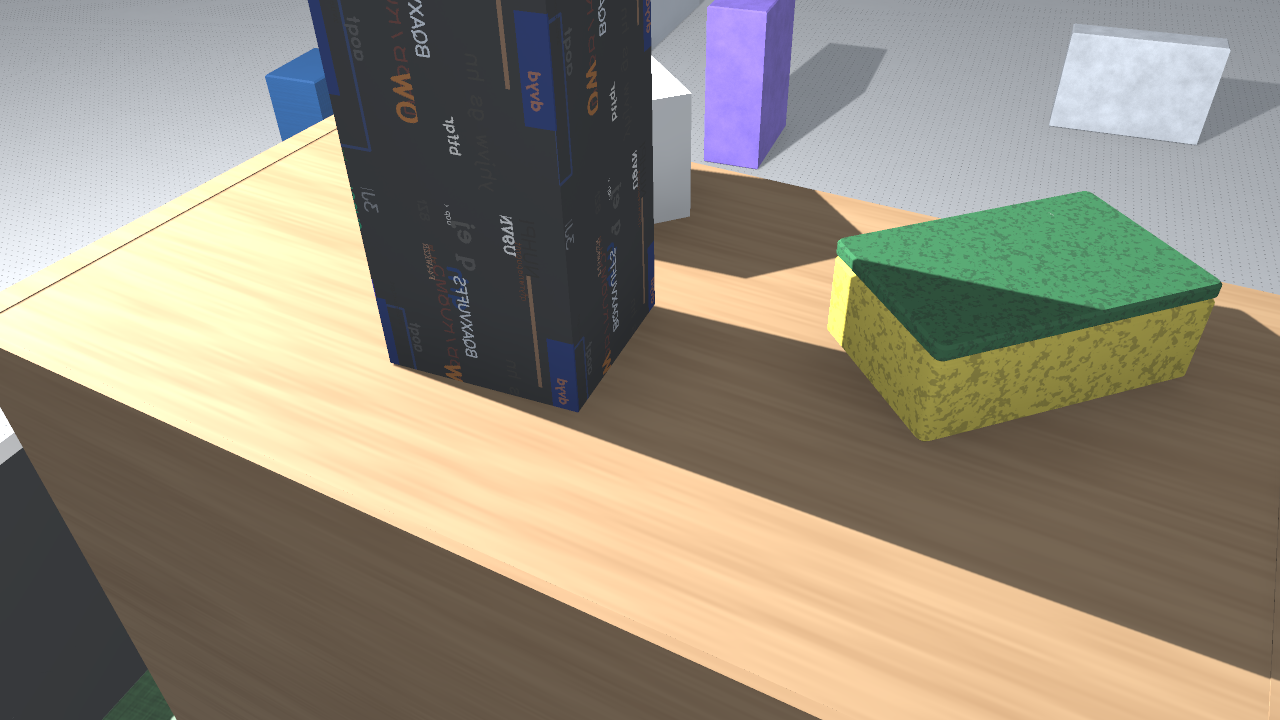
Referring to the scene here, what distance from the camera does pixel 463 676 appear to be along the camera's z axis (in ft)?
1.073

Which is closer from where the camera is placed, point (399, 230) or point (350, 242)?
point (399, 230)

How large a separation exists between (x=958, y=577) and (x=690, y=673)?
8.1 centimetres

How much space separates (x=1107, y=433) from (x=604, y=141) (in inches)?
7.45

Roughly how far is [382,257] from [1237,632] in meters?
0.275

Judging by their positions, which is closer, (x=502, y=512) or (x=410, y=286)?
(x=502, y=512)

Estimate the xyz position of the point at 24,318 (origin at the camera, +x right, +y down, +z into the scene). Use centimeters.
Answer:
(-24.4, -1.6, 38.3)

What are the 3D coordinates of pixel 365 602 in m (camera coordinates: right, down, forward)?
(-0.095, 0.083, 0.333)

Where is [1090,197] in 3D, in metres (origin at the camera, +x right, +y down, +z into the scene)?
(0.168, -0.061, 0.360)

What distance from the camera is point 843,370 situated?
0.346 meters

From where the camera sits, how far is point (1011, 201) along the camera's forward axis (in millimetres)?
2703

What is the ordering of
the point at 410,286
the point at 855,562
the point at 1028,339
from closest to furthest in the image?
the point at 855,562
the point at 1028,339
the point at 410,286

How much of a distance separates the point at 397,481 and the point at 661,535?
3.42 inches

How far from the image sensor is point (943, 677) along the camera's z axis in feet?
0.810

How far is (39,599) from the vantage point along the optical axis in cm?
75.0

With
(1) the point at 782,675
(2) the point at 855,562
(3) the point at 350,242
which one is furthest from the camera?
(3) the point at 350,242

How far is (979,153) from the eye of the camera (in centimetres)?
294.0

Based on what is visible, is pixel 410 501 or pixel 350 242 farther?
pixel 350 242

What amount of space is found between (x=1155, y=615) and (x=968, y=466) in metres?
0.068

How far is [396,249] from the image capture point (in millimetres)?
318

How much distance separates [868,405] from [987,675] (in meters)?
0.107

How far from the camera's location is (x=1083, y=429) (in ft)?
1.047

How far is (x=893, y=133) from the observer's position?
3063 mm
